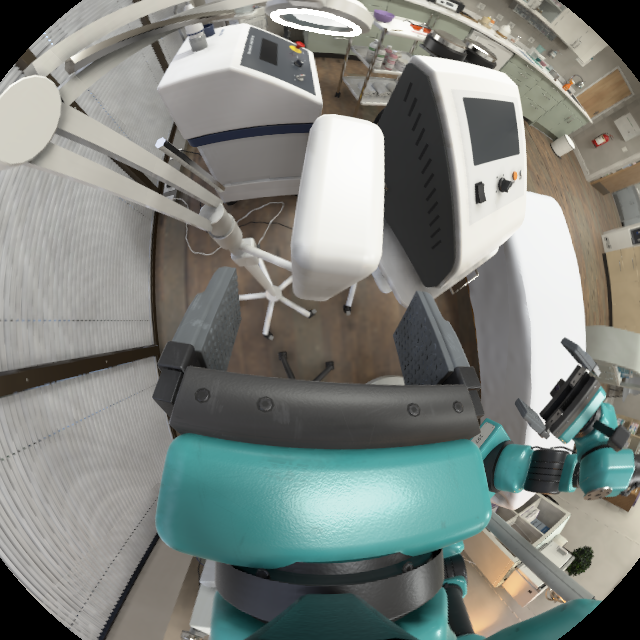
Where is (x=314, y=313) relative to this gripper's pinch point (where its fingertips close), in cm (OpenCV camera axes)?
(-3.2, -2.6, 113.3)

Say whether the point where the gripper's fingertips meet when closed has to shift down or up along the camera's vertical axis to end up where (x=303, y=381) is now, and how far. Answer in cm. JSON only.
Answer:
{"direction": "down", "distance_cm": 2.6}

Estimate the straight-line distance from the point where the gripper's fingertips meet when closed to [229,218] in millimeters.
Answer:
238

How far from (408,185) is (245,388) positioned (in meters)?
0.450

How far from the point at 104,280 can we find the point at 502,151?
1.387 metres

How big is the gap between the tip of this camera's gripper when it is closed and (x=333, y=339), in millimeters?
1190

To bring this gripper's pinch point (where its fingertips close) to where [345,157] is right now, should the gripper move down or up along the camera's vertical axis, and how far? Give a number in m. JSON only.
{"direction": "up", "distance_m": 0.071}

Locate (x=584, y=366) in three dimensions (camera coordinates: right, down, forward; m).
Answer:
(0.342, 0.060, 0.169)

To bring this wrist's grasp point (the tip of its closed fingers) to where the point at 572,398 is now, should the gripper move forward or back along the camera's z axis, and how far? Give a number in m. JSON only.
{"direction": "forward", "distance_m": 0.054}

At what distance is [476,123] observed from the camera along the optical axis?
0.225 m

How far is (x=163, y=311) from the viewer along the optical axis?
1.209 m

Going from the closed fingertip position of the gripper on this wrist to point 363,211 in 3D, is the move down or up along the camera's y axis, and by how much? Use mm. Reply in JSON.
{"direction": "up", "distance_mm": 41}

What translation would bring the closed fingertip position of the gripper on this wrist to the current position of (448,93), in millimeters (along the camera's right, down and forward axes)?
(172, -300, 57)

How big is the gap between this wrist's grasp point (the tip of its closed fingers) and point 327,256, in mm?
36

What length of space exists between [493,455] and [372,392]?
776 millimetres

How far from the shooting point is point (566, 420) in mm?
174

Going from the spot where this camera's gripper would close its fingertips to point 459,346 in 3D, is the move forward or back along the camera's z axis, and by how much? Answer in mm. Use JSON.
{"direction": "back", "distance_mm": 35}

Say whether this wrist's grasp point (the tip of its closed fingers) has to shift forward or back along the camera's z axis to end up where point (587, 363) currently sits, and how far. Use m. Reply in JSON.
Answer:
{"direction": "forward", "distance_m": 0.028}

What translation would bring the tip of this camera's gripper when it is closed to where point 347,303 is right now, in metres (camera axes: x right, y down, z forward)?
(0.140, -0.077, 1.109)

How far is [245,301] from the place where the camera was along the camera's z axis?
1264mm
